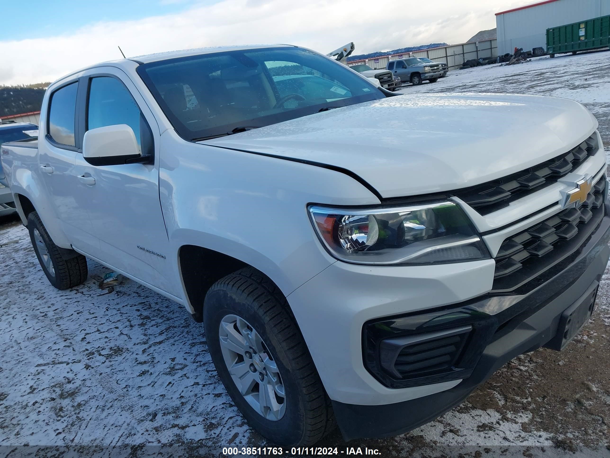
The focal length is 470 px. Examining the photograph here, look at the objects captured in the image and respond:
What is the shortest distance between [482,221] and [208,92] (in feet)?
5.46

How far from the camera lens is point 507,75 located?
63.5 ft

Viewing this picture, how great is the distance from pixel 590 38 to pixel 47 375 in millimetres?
32093

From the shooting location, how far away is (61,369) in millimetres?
2975

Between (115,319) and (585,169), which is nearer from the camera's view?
(585,169)

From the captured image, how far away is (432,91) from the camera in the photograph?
17.6 m

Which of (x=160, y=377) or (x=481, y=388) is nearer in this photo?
(x=481, y=388)

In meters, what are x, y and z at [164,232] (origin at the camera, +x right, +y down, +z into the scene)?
(-0.68, 0.02, 2.27)

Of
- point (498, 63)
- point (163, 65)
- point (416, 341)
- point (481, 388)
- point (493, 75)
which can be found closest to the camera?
point (416, 341)

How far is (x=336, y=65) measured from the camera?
3383 mm

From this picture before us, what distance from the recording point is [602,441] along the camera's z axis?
1831 mm

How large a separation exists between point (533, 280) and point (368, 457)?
3.26 feet

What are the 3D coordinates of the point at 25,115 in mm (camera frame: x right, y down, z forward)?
(-19052, -7761, 32219)

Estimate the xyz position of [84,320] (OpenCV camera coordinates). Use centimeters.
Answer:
(-170, 70, 364)

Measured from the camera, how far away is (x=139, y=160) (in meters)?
2.30

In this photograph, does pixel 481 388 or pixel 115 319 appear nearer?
pixel 481 388

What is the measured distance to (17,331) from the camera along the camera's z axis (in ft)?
11.9

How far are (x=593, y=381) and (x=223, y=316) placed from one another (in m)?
1.70

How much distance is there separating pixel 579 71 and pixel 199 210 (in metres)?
17.1

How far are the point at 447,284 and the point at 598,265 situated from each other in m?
0.89

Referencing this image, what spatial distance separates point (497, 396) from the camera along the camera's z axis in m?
2.17

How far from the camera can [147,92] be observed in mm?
2428

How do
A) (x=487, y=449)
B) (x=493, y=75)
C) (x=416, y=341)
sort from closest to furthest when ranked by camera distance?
(x=416, y=341) → (x=487, y=449) → (x=493, y=75)
